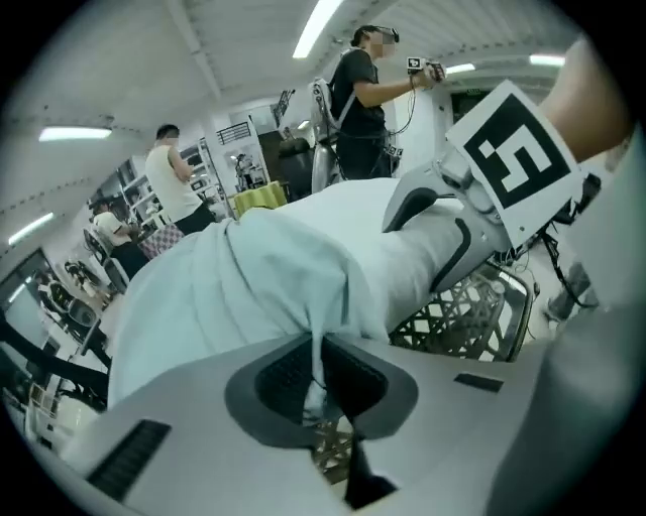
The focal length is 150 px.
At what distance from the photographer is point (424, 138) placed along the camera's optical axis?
9.030 ft

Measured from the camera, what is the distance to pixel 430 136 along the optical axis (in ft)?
9.06

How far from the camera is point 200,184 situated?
2354 mm

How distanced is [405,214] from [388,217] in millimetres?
21

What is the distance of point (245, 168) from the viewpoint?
15.641 ft

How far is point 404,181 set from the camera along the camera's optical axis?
0.15 m

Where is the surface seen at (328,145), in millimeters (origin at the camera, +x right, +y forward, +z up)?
(57, 810, 695)

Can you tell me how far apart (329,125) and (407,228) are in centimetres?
90.8

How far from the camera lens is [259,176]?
502.3 centimetres

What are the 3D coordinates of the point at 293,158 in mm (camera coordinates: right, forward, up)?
(-299, 1549, 1143)

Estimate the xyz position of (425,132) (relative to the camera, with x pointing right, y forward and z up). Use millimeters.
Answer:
(2642, 2670, 3141)

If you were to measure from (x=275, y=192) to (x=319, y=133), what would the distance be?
3.561 ft

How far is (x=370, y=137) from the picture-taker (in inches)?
26.10

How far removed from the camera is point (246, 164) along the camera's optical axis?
4.73 metres

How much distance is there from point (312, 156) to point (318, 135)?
0.96m

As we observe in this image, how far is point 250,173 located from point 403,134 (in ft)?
16.29

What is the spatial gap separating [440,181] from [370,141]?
81.9 cm

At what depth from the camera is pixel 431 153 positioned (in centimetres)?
303.5
